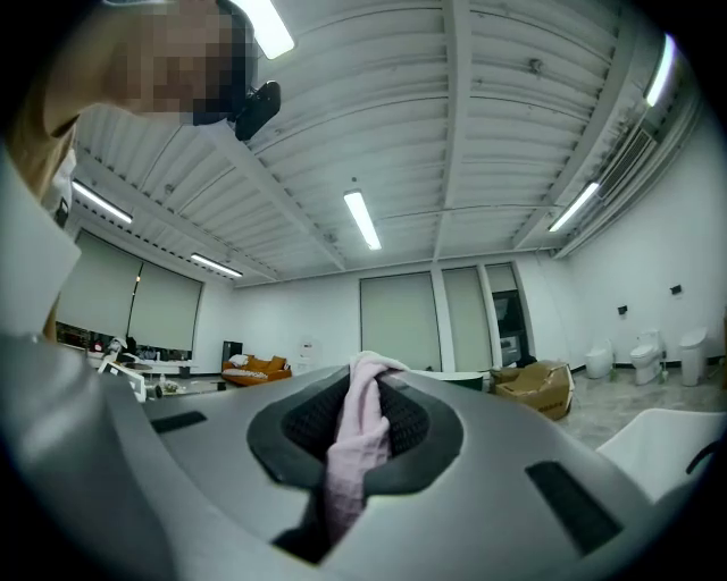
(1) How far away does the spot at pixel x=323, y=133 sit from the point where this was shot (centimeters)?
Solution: Roughly 118.7 cm.
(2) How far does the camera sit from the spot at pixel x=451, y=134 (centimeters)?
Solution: Roughly 107.8 cm.
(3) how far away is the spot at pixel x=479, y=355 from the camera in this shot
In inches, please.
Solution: Roughly 104.8 in.
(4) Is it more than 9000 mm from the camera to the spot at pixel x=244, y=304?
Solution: No.
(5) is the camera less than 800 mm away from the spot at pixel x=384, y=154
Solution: No.
